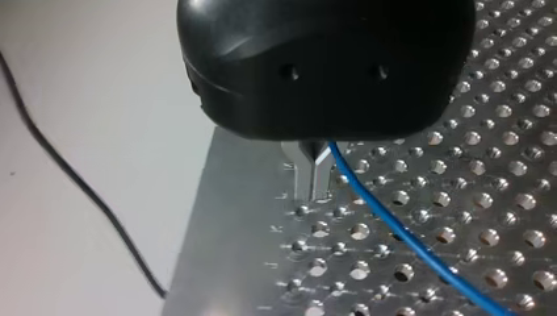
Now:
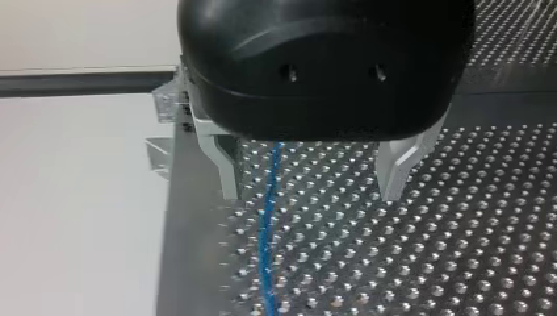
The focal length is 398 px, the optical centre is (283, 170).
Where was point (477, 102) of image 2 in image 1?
out of view
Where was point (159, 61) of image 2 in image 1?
out of view
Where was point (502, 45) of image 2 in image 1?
out of view
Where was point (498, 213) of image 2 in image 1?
out of view
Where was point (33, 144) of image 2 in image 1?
out of view
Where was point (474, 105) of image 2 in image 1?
out of view
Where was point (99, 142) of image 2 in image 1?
out of view
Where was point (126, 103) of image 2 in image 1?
out of view
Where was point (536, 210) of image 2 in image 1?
out of view
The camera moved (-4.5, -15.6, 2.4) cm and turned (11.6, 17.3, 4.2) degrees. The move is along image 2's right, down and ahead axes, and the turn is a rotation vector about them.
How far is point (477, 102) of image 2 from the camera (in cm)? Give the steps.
Same point in image 1: out of view, so can't triangulate
Estimated depth: about 50.2 cm
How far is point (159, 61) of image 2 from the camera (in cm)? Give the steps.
Same point in image 1: out of view, so can't triangulate
Estimated depth: about 57.2 cm
